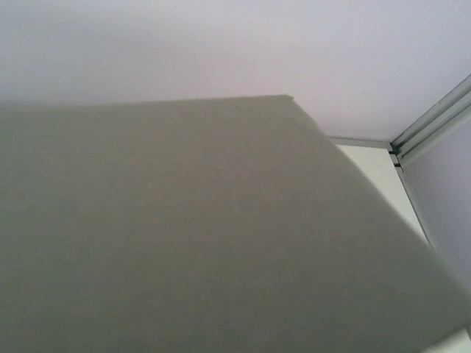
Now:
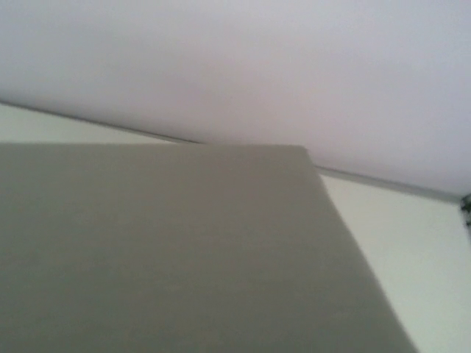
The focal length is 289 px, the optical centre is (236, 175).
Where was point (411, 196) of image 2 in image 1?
[344, 147]
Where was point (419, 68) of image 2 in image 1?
[326, 17]
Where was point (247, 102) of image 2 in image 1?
[170, 72]
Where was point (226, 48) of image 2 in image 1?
[133, 14]
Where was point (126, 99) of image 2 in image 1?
[39, 84]
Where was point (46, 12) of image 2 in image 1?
out of view
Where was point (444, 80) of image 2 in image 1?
[349, 28]
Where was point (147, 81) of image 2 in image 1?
[57, 60]
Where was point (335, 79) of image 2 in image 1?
[250, 37]
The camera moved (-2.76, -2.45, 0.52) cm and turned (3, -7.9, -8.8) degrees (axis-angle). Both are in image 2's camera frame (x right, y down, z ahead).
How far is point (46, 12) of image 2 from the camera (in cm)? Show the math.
In image 1: out of view, so can't triangulate
Depth by eye ≈ 28.5 cm
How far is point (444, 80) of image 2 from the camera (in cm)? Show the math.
In image 1: (349, 28)
Lens distortion: small
Without the rotation = (349, 28) rotated by (-3, 7.9, 8.8) degrees = (416, 60)
Parallax in x = 416 - 444 = -28 px
Pixels from centre = 416 - 236 = 180 px
Depth = (focal length · move right - pixels from centre · move ahead) / parallax = (289 · (-2.76) - 180 · 0.52) / (-28) = (-797.64 - 93.6) / (-28) = -891.24 / (-28) = 31.8 cm
